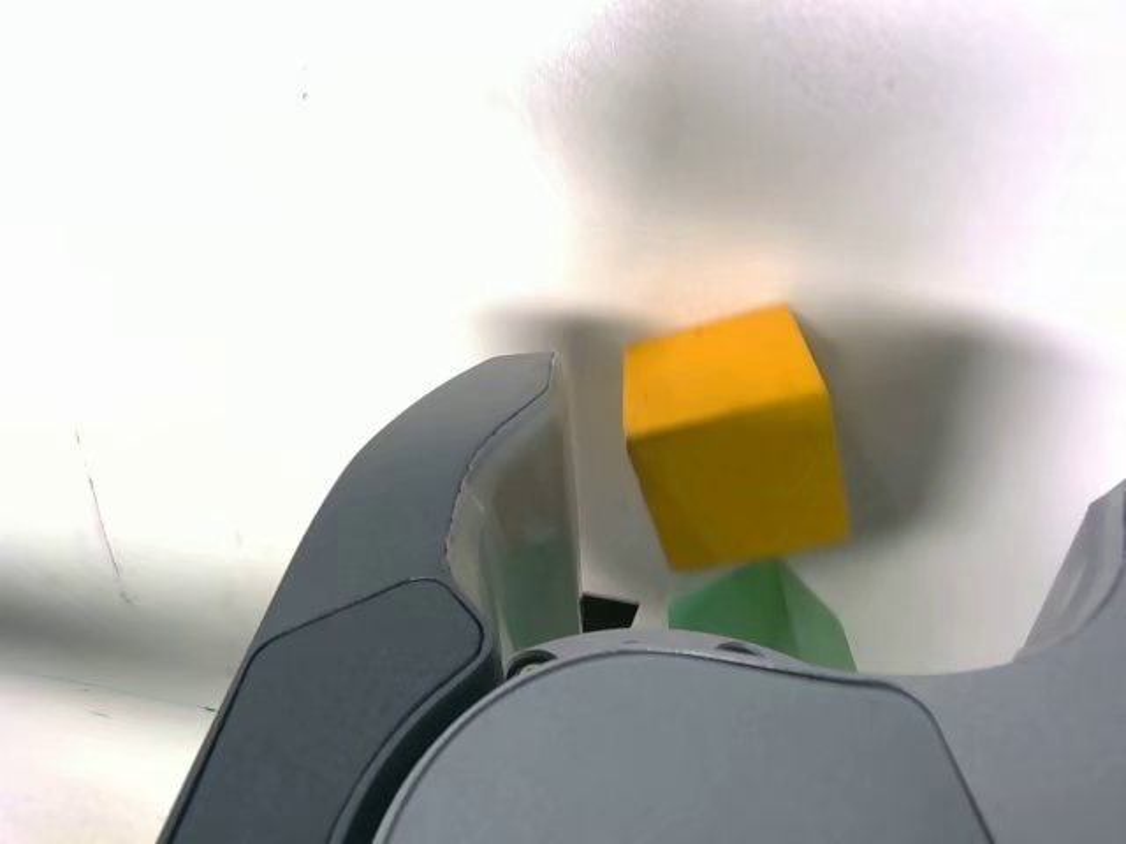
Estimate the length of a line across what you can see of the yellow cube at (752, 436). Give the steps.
True size ≈ 3.8 cm
Endpoints: (634, 468), (833, 416)
Size in the image = √((833 − 634)² + (468 − 416)²) = 206 px
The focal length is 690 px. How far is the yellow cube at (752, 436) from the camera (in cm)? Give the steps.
Depth = focal length × true size ÷ size in the image = 690 × 3.8 ÷ 206 = 12.7 cm
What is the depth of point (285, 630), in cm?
7.2
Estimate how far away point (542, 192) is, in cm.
15.1
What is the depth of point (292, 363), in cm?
18.1
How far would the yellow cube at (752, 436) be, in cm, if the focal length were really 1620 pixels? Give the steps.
Depth = focal length × true size ÷ size in the image = 1620 × 3.8 ÷ 206 = 29.9 cm
